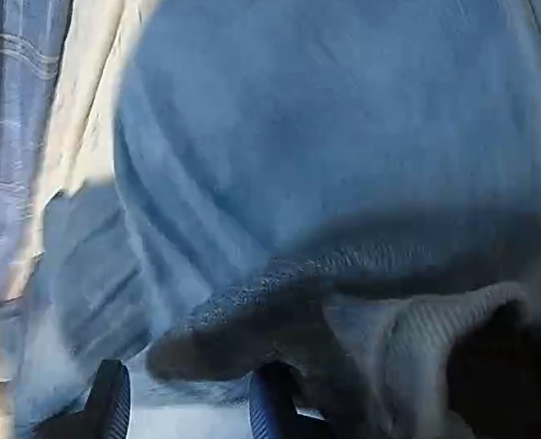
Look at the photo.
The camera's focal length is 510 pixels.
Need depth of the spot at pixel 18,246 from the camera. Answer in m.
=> 0.518
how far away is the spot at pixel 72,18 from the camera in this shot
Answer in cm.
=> 34.9
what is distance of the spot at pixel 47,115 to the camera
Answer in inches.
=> 16.2
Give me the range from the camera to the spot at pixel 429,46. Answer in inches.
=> 3.8
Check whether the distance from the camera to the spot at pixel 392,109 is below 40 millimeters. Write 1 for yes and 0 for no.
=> 0
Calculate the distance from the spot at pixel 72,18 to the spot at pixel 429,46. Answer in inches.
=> 13.1
